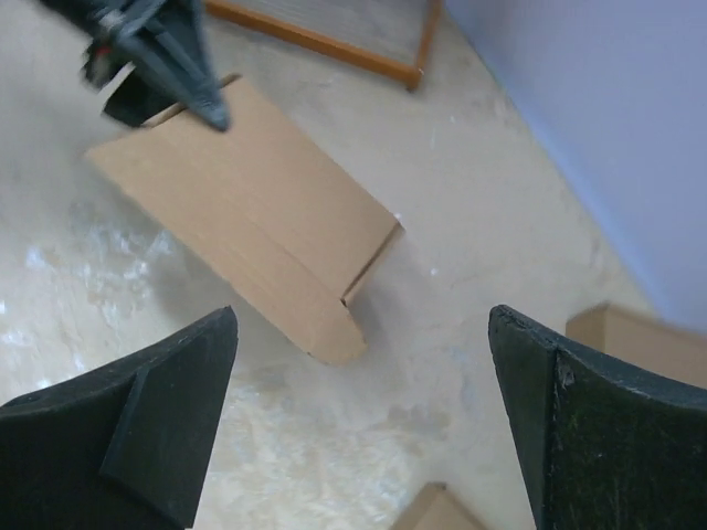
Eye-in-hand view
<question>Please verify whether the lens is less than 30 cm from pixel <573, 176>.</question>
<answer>No.</answer>
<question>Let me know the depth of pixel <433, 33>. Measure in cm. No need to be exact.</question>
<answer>I'd estimate 59 cm.</answer>
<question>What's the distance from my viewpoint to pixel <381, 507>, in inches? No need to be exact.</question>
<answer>Looks like 14 in.</answer>
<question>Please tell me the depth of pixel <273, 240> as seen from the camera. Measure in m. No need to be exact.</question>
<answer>About 0.30 m.</answer>
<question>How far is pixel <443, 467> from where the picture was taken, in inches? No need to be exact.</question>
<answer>Pixel <443, 467> sits about 15 in away.</answer>
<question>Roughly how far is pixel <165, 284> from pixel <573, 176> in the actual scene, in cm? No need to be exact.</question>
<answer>Roughly 48 cm.</answer>
